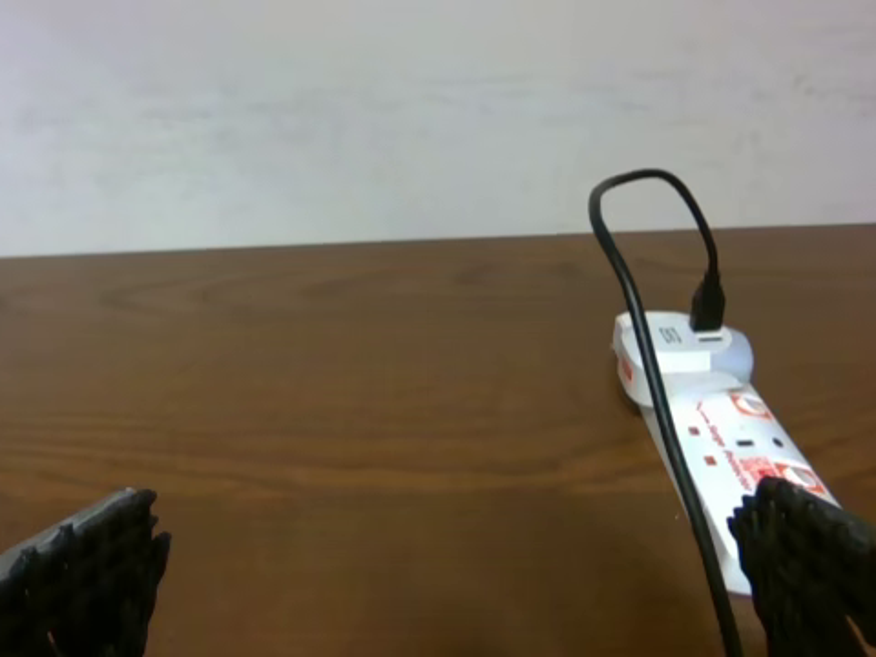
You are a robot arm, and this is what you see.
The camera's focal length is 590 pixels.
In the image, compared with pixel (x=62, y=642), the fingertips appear higher.
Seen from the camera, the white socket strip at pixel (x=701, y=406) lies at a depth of 32 cm.
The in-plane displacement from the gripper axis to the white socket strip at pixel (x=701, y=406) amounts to 14 cm right and 10 cm down.
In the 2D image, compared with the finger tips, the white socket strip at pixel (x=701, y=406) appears higher.
